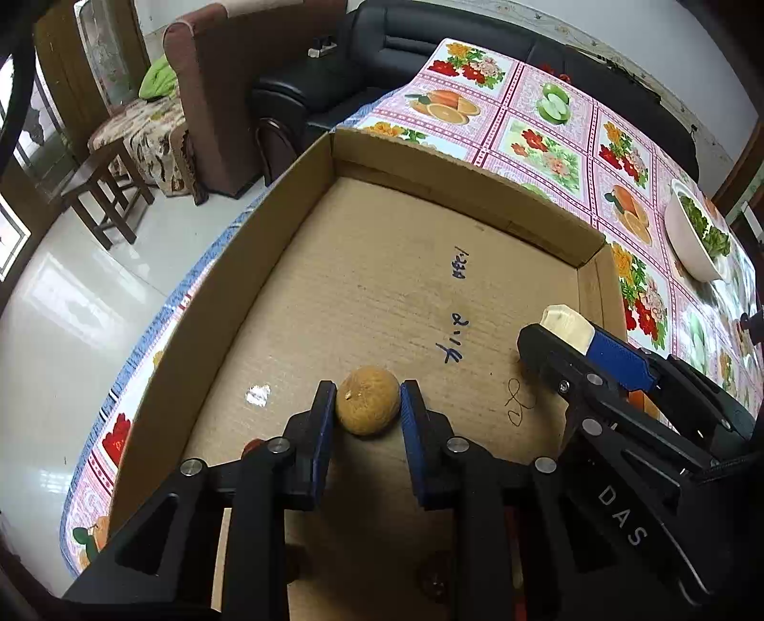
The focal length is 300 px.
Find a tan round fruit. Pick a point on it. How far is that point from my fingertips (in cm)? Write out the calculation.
Where the fingertips would meet: at (367, 390), depth ≈ 13.1 cm
Tan round fruit: at (370, 393), depth ≈ 10.9 cm
Forward = object depth − fingertip depth = 10.9 − 13.1 = -2.2 cm
Right of the fingertips ≈ 0.1 cm
Down from the fingertips ≈ -0.5 cm
Total distance = √(forward² + right² + down²) = √((-2.2)² + 0.1² + (-0.5)²) = 2.3 cm
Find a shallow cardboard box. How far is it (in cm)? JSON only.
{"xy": [335, 279], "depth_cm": 15.7}
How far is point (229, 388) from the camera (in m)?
0.13
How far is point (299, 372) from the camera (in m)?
0.14
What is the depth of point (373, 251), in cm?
16.6
